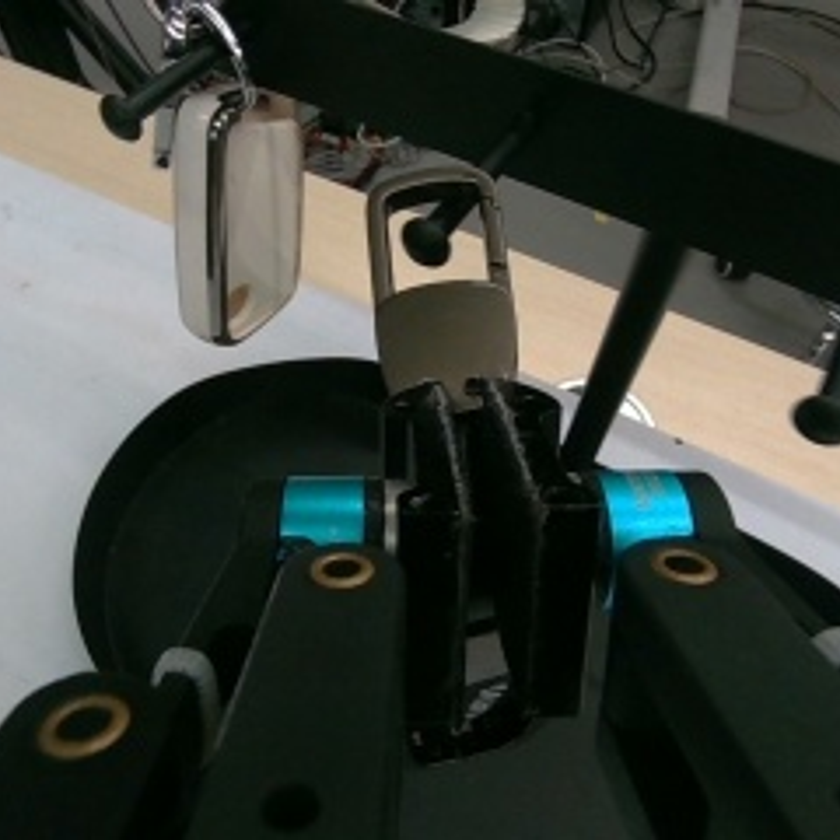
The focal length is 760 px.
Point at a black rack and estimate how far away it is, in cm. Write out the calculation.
Location: (729, 176)
Edge pixels: (666, 235), (711, 121)
Size in the image = sqrt((711 - 666)**2 + (235 - 121)**2) = 123 px
True size ~ 2.3 cm
Distance from the camera = focal length * true size / size in the image = 760 * 2.3 / 123 = 14.2 cm
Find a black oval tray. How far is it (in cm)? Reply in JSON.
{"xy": [152, 509], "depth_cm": 29.9}
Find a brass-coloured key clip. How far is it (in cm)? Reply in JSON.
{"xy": [442, 306], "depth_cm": 10.2}
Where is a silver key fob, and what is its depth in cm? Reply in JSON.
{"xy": [236, 208], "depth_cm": 17.2}
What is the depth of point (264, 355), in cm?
34.4
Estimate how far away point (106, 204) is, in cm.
39.6
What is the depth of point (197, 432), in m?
0.315
